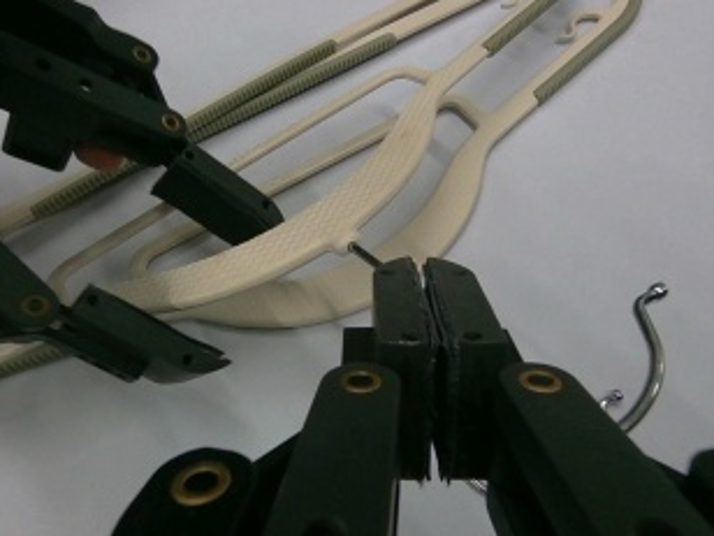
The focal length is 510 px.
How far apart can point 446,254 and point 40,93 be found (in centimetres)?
12.9

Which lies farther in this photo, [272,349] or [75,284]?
[75,284]

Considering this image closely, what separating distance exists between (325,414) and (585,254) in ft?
0.45

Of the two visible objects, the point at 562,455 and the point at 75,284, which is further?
the point at 75,284

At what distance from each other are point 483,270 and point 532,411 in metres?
0.11

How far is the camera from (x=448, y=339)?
0.08 meters

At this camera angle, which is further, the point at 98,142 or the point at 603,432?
the point at 98,142

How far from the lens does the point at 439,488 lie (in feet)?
0.46

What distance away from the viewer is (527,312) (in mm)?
163

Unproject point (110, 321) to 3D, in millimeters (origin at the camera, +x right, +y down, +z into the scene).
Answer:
(-58, 13, 121)

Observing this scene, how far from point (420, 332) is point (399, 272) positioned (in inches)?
0.92

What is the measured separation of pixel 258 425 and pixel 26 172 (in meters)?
0.16

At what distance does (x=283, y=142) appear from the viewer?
0.715ft

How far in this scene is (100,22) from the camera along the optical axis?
0.472 feet

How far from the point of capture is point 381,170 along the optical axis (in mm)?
141

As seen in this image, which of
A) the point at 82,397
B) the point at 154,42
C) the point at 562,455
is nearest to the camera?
the point at 562,455

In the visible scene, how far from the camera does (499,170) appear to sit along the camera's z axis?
0.20 metres

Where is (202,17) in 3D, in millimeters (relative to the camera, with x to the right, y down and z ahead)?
(-84, -137, 277)

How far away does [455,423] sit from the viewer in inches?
3.02

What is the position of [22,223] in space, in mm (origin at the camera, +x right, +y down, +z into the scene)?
(-137, -18, 210)

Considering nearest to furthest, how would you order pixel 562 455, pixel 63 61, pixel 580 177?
pixel 562 455 → pixel 63 61 → pixel 580 177

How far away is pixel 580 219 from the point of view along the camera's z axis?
179 millimetres
